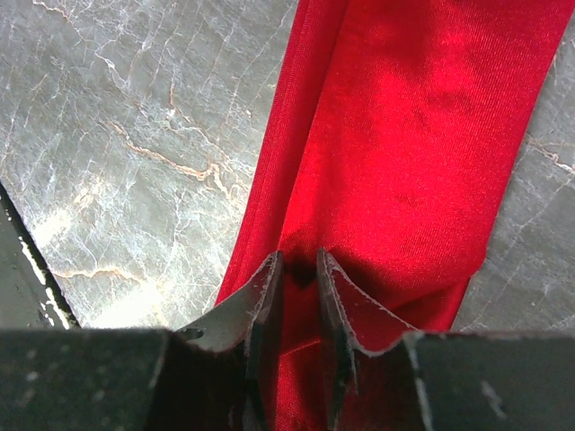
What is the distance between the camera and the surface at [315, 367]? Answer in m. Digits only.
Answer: 0.154
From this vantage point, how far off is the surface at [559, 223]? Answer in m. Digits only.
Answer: 0.127
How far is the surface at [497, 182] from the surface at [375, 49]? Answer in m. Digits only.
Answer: 0.065
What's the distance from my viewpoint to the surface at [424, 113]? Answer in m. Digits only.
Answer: 0.137
